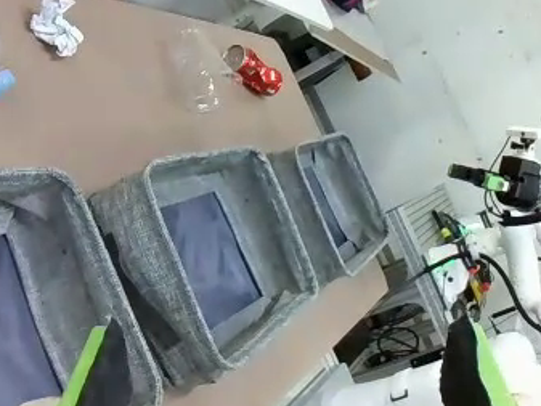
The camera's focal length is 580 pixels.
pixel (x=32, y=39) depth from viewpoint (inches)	24
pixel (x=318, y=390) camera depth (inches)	43
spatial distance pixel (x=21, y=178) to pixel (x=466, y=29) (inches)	145
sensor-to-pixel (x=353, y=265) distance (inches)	36
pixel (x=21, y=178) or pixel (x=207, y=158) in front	pixel (x=21, y=178)
